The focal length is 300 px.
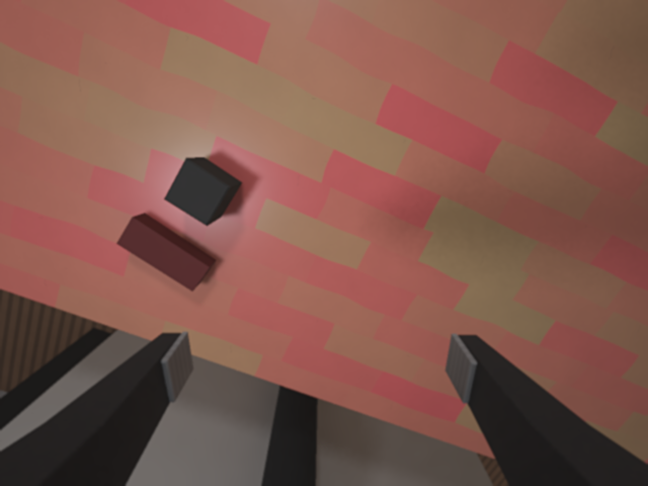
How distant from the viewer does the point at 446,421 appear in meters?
0.340

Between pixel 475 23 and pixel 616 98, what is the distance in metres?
0.134

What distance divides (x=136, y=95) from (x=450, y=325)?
1.161ft

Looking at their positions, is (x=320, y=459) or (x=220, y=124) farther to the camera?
(x=320, y=459)

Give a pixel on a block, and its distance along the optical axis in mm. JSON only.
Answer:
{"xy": [165, 250], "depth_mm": 259}

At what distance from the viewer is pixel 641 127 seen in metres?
0.249

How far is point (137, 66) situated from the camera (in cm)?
23.4

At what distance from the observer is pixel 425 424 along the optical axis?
0.341 m

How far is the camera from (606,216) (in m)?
0.271

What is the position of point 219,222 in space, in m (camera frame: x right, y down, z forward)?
(-0.096, -0.019, 0.271)

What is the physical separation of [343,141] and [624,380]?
39.8 cm

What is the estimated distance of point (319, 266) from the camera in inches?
11.19

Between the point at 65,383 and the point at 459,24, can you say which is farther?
the point at 65,383

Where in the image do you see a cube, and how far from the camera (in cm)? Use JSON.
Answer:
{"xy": [203, 189], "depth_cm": 22.5}

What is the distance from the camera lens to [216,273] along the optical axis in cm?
28.6

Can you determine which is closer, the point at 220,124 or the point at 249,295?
the point at 220,124

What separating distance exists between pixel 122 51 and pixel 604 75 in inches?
15.11

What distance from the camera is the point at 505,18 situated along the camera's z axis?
0.226m

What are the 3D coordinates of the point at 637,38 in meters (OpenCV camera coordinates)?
(0.244, -0.159, 0.230)
